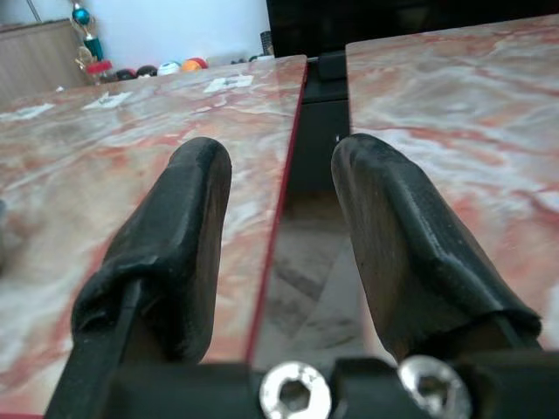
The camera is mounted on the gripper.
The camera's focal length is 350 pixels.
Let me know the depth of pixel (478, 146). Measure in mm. About 331 millimetres
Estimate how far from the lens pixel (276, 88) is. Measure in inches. About 26.1 inches
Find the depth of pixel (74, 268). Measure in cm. About 28.7 centimetres
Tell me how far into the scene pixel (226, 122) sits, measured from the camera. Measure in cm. About 53.5 centimetres
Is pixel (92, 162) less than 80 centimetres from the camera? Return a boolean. True
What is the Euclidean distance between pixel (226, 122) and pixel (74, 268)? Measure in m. About 0.317 metres
